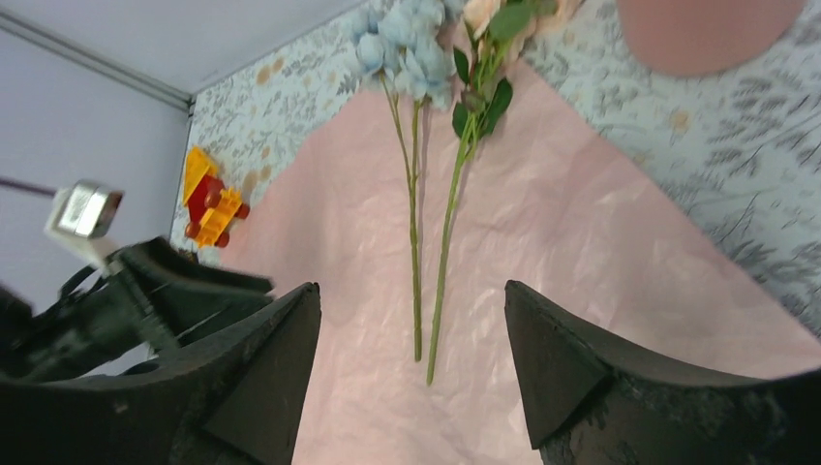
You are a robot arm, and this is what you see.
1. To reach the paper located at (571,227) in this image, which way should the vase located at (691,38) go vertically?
Down.
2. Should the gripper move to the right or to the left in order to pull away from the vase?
Left.
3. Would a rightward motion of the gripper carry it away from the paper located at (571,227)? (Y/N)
N.
